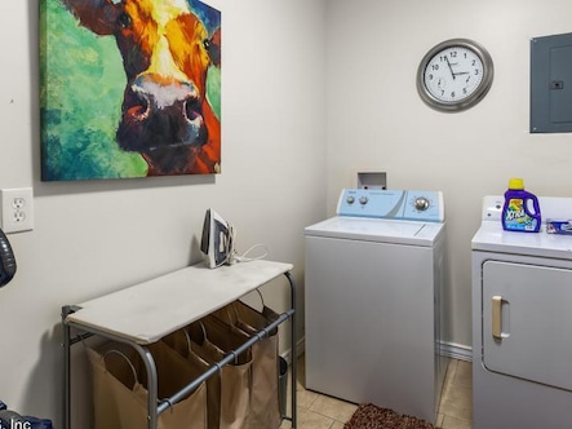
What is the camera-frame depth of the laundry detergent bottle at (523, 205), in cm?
197.5
